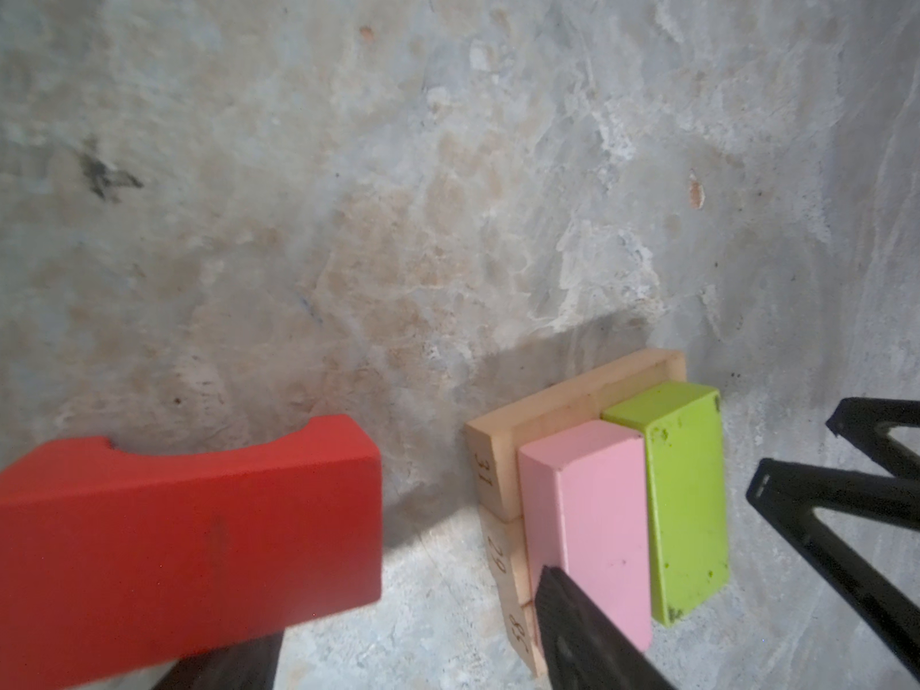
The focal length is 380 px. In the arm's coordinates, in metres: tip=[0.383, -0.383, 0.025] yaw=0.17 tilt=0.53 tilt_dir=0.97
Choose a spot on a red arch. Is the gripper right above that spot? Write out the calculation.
Red arch: at (166, 538)
Spot straight below the gripper: (387, 556)
Error right in the image ≈ -0.047 m
Error up in the image ≈ 0.027 m
Image right, in the arm's axes = (cos(yaw), sin(yaw)) = (cos(0.17), sin(0.17)) = (0.986, 0.169)
Image up, in the arm's axes = (-sin(yaw), cos(yaw)) = (-0.169, 0.986)
Move = error right × image right + error up × image up = -0.047 × (0.986, 0.169) + 0.027 × (-0.169, 0.986) = (-0.051, 0.019) m
New position = tip + move = (0.383, -0.383) + (-0.051, 0.019) = (0.332, -0.364) m
Length of the move = √((-0.051)² + 0.019²) = 0.054 m
Lined up (within 0.02 m)? 0.054 ≥ 0.02, so no
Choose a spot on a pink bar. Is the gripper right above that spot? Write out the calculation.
Pink bar: at (590, 525)
Spot straight below the gripper: (387, 556)
Error right in the image ≈ 0.044 m
Error up in the image ≈ 0.014 m
Image right, in the arm's axes = (cos(yaw), sin(yaw)) = (cos(0.17), sin(0.17)) = (0.986, 0.169)
Image up, in the arm's axes = (-sin(yaw), cos(yaw)) = (-0.169, 0.986)
Move = error right × image right + error up × image up = 0.044 × (0.986, 0.169) + 0.014 × (-0.169, 0.986) = (0.041, 0.021) m
New position = tip + move = (0.383, -0.383) + (0.041, 0.021) = (0.424, -0.362) m
Length of the move = √(0.041² + 0.021²) = 0.046 m
Lined up (within 0.02 m)? 0.046 ≥ 0.02, so no
